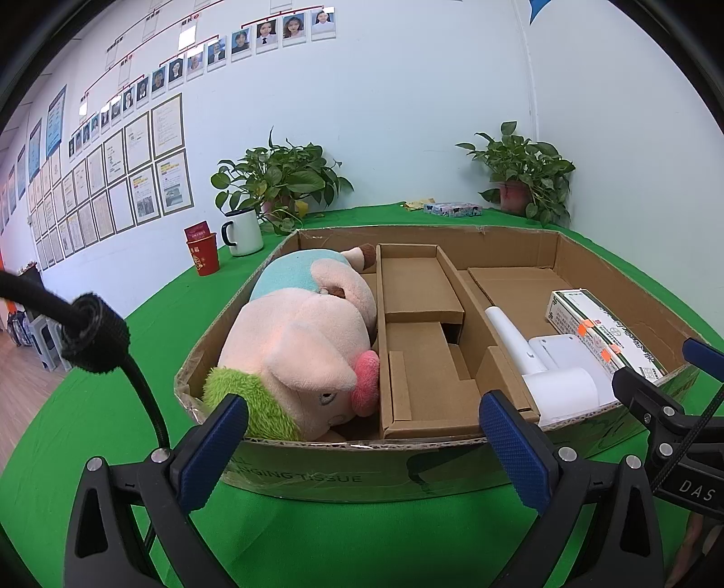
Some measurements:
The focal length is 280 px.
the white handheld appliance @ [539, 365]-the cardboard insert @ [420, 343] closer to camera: white handheld appliance
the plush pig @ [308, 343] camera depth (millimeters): 126
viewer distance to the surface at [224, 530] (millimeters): 113
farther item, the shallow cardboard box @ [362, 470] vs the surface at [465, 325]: surface at [465, 325]
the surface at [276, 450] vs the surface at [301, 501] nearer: surface at [276, 450]
